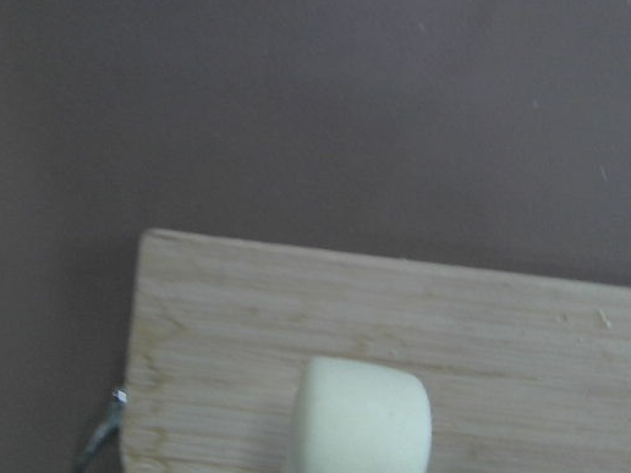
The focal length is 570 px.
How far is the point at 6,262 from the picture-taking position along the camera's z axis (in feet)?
0.750

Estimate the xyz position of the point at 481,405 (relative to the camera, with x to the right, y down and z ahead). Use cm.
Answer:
(6.6, 6.7, 23.0)

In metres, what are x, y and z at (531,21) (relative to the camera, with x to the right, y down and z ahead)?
(0.092, -0.092, 0.242)

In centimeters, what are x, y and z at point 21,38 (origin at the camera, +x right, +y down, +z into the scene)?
(-12.0, -8.1, 22.5)

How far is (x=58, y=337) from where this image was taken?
23.1 centimetres

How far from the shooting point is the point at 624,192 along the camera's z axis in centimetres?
24.7

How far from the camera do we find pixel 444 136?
241 millimetres

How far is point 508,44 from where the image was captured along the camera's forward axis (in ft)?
0.792

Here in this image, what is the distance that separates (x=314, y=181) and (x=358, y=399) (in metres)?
0.112

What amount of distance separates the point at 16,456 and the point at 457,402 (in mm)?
181

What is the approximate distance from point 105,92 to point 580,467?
0.809 feet

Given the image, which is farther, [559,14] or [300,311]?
[559,14]

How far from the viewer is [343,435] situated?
5.53 inches

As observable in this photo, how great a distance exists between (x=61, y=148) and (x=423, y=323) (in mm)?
163

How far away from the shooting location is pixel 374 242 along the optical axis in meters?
0.239

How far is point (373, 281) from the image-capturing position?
224 millimetres

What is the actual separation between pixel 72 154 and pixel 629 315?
23.7cm

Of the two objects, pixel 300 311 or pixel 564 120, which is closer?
pixel 300 311

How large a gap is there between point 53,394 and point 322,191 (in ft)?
0.456

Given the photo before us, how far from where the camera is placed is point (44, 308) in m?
0.230
